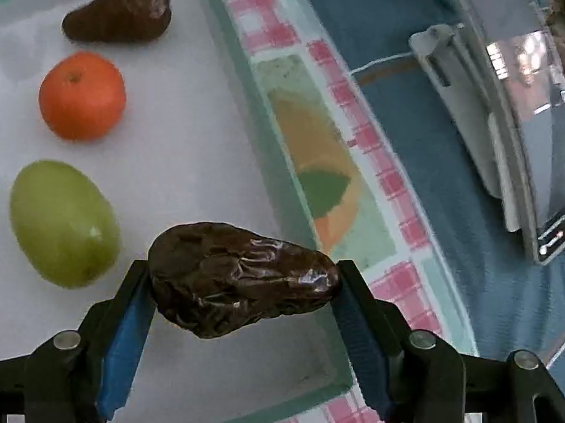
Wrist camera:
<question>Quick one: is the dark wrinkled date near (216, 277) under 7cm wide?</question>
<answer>yes</answer>
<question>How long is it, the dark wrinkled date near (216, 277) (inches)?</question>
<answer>2.1in</answer>
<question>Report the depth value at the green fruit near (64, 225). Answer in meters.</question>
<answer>0.115m</answer>
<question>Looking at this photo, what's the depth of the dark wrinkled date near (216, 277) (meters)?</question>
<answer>0.100m</answer>
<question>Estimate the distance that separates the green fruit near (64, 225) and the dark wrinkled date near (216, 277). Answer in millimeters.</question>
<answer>56mm</answer>
